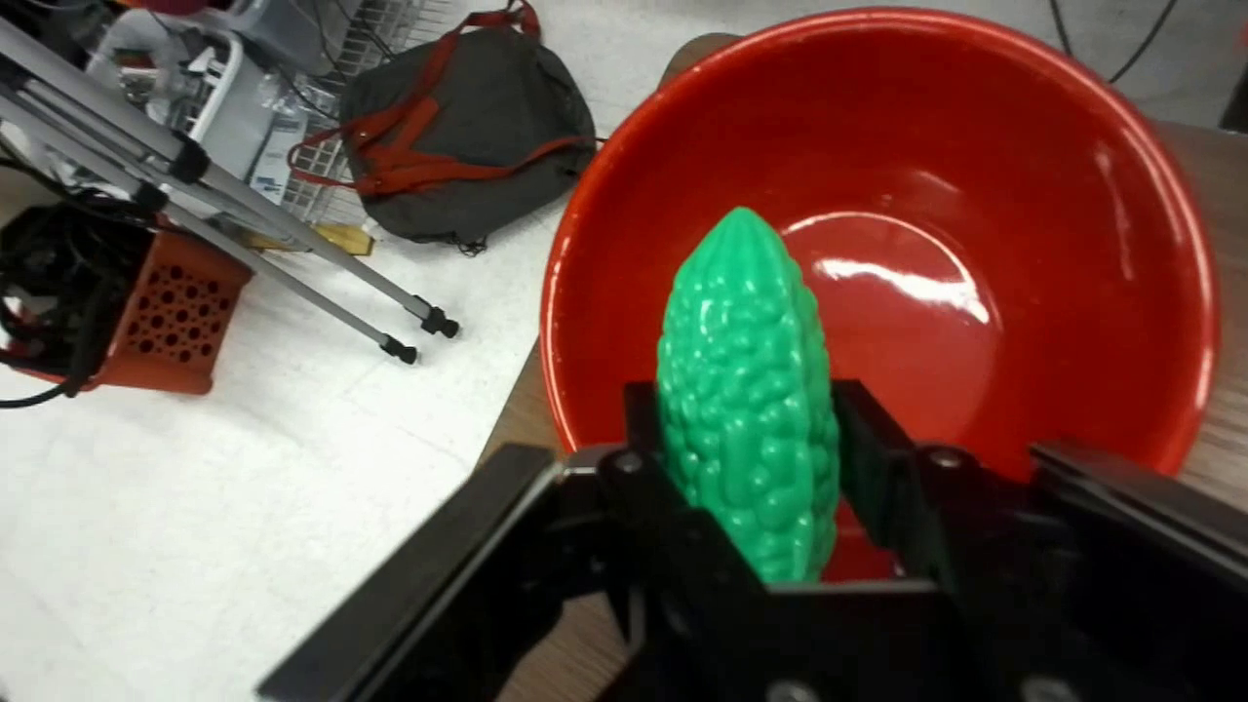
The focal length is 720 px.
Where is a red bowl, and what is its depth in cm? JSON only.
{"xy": [959, 176], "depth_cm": 21.7}
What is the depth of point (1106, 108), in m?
0.169
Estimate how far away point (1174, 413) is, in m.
0.154
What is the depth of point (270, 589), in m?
1.136
